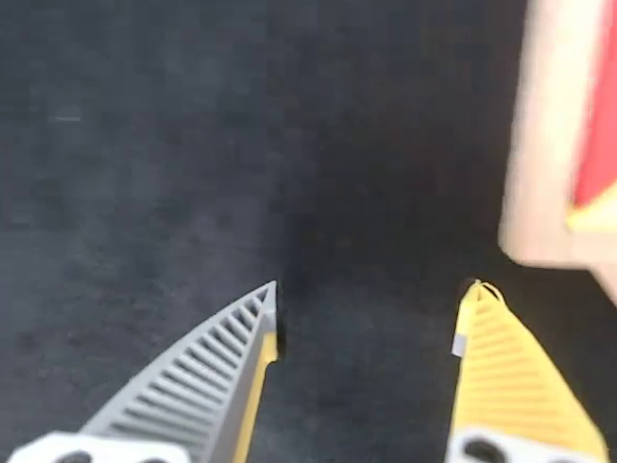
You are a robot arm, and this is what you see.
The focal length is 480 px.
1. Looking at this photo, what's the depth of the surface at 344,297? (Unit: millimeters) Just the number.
128
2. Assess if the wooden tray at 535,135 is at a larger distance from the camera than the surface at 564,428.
Yes
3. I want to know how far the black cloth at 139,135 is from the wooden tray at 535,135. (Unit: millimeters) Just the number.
90
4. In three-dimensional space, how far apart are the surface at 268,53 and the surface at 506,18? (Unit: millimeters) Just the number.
50
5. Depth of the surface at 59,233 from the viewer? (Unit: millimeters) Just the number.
121
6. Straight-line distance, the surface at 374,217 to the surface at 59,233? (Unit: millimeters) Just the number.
78
